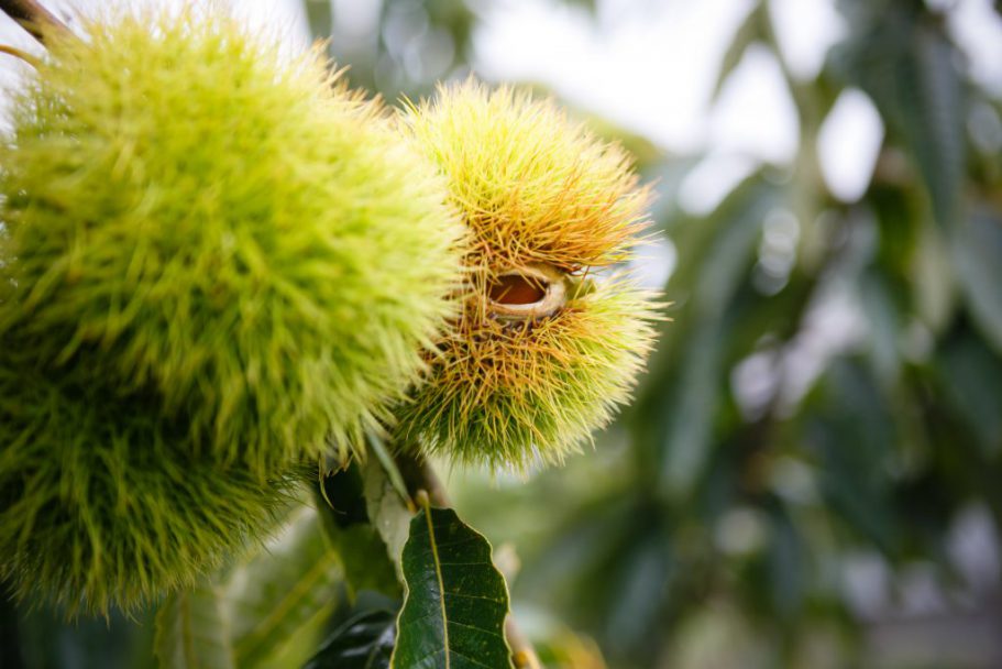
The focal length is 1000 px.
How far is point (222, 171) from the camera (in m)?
0.203
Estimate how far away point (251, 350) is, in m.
0.204
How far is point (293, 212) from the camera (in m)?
0.206
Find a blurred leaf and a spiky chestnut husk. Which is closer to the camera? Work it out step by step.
Blurred leaf: at (701, 337), depth ≈ 47.0 cm
Spiky chestnut husk: at (529, 283), depth ≈ 23.4 cm
Depths: 23.4 < 47.0
Closer to the camera: spiky chestnut husk
